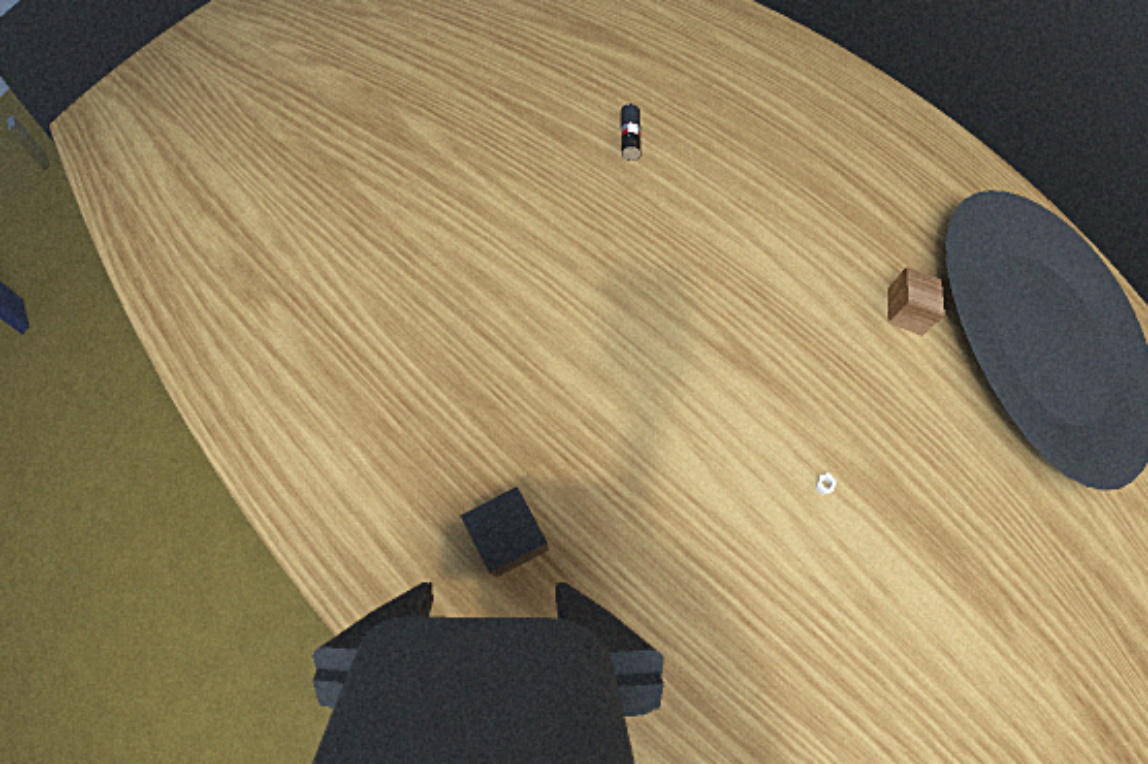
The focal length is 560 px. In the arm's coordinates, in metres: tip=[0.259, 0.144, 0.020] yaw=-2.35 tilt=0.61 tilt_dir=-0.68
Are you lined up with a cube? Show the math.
Cube: pixel (504, 533)
Where the gripper would land if lowered straight down: (514, 600)
Error right in the picture ≈ -0.002 m
Error up in the picture ≈ 0.029 m
Picture right, in the arm's axes = (cos(yaw), sin(yaw)) = (cos(-2.35), sin(-2.35)) = (-0.703, -0.711)
Picture up, in the arm's axes = (-sin(yaw), cos(yaw)) = (0.711, -0.703)
Move = error right × picture right + error up × picture up = -0.002 × (-0.703, -0.711) + 0.029 × (0.711, -0.703) = (0.022, -0.019) m
Goal = tip + move = (0.259, 0.144) + (0.022, -0.019) = (0.281, 0.125) m
Length of the move = √(0.022² + (-0.019)²) = 0.029 m
Lined up (within 0.02 m)? 0.029 ≥ 0.02, so no
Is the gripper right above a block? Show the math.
Block: pixel (915, 302)
Where the gripper would land if lowered straight down: (514, 600)
Error right in the picture ≈ 0.244 m
Error up in the picture ≈ 0.150 m
Picture right, in the arm's axes = (cos(yaw), sin(yaw)) = (cos(-2.35), sin(-2.35)) = (-0.703, -0.711)
Picture up, in the arm's axes = (-sin(yaw), cos(yaw)) = (0.711, -0.703)
Move = error right × picture right + error up × picture up = 0.244 × (-0.703, -0.711) + 0.150 × (0.711, -0.703) = (-0.065, -0.279) m
Goal = tip + move = (0.259, 0.144) + (-0.065, -0.279) = (0.194, -0.135) m
Length of the move = √((-0.065)² + (-0.279)²) = 0.286 m
Lined up (within 0.02 m)? 0.286 ≥ 0.02, so no
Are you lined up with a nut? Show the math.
Nut: pixel (831, 484)
Where the gripper would land if lowered straight down: (514, 600)
Error right in the picture ≈ 0.169 m
Error up in the picture ≈ 0.049 m
Picture right, in the arm's axes = (cos(yaw), sin(yaw)) = (cos(-2.35), sin(-2.35)) = (-0.703, -0.711)
Picture up, in the arm's axes = (-sin(yaw), cos(yaw)) = (0.711, -0.703)
Move = error right × picture right + error up × picture up = 0.169 × (-0.703, -0.711) + 0.049 × (0.711, -0.703) = (-0.084, -0.155) m
Goal = tip + move = (0.259, 0.144) + (-0.084, -0.155) = (0.175, -0.011) m
Length of the move = √((-0.084)² + (-0.155)²) = 0.176 m
Lined up (within 0.02 m)? 0.176 ≥ 0.02, so no
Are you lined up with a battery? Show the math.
Battery: pixel (630, 133)
Where the gripper would land if lowered straight down: (514, 600)
Error right in the picture ≈ 0.082 m
Error up in the picture ≈ 0.297 m
Picture right, in the arm's axes = (cos(yaw), sin(yaw)) = (cos(-2.35), sin(-2.35)) = (-0.703, -0.711)
Picture up, in the arm's axes = (-sin(yaw), cos(yaw)) = (0.711, -0.703)
Move = error right × picture right + error up × picture up = 0.082 × (-0.703, -0.711) + 0.297 × (0.711, -0.703) = (0.154, -0.267) m
Goal = tip + move = (0.259, 0.144) + (0.154, -0.267) = (0.413, -0.123) m
Length of the move = √(0.154² + (-0.267)²) = 0.308 m
Lined up (within 0.02 m)? 0.308 ≥ 0.02, so no
